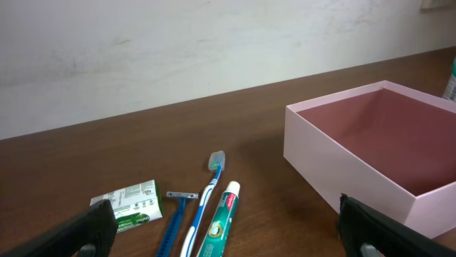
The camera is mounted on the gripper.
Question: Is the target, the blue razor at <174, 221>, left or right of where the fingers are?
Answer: left

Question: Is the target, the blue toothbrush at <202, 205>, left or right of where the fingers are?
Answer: left

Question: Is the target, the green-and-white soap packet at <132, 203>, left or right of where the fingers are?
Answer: left

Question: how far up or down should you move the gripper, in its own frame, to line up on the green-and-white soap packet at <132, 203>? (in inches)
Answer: 5.5 in down

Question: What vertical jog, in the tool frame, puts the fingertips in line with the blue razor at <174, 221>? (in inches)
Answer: 6.2 in down

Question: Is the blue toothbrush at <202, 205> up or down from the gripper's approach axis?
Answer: down

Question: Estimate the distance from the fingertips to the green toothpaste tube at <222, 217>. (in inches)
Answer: about 7.5 in

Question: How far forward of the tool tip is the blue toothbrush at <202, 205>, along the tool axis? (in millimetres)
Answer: about 155 mm

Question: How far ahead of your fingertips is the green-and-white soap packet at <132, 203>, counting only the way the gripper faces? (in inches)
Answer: about 5.8 in

